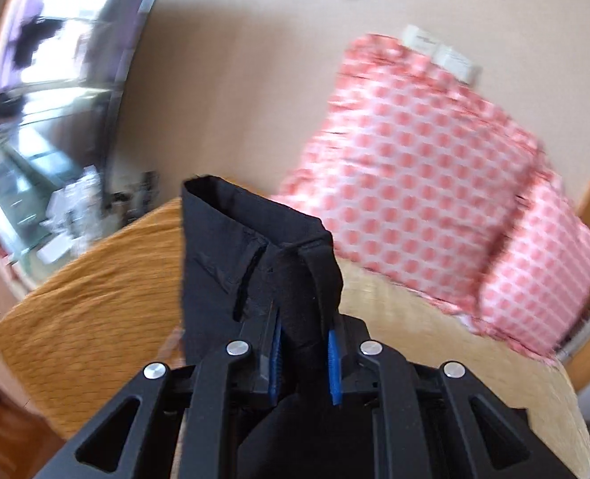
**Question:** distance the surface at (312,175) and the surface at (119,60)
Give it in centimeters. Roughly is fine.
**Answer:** 53

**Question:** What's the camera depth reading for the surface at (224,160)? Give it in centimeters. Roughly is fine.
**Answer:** 66

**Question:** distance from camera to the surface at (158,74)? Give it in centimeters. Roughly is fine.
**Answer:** 58

